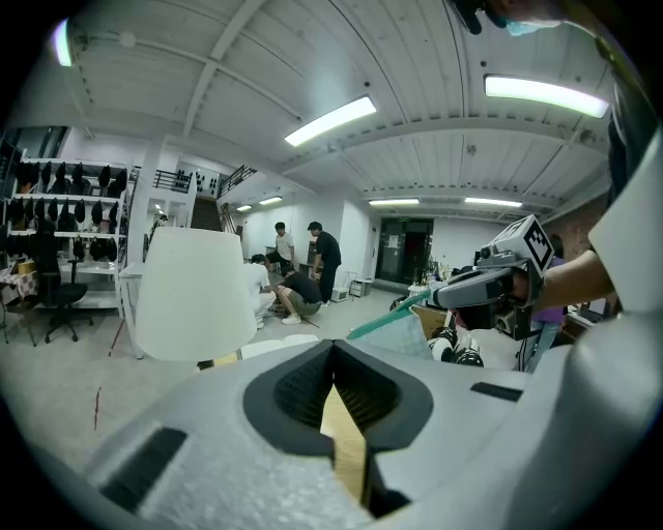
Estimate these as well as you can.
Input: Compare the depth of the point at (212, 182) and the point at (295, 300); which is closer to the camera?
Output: The point at (295, 300).
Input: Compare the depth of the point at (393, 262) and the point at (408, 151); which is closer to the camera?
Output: The point at (408, 151).
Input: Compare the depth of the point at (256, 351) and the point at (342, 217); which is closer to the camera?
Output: The point at (256, 351).
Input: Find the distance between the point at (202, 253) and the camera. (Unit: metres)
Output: About 0.17m.
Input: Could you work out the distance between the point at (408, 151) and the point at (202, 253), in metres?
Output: About 3.08m.
